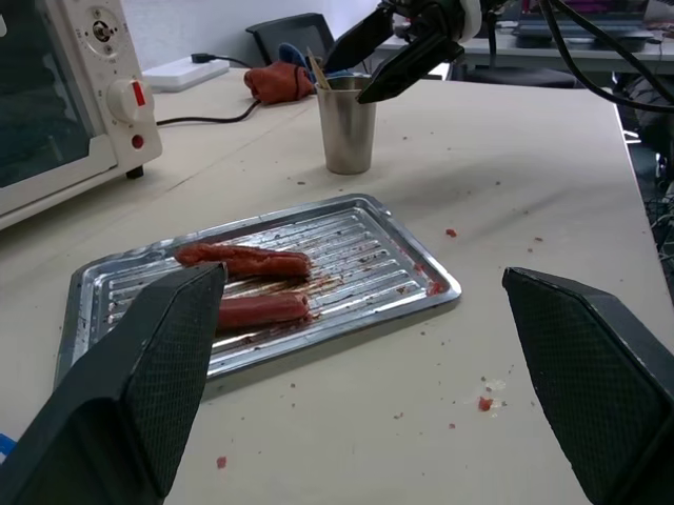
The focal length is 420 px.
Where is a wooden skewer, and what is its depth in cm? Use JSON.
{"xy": [319, 74], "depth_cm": 39.0}
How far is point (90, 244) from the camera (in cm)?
34.4
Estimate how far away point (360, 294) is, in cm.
26.6
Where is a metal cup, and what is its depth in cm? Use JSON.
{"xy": [348, 121], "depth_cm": 40.2}
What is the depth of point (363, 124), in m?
0.41
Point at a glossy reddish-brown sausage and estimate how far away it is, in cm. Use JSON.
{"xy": [254, 310], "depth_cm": 23.8}
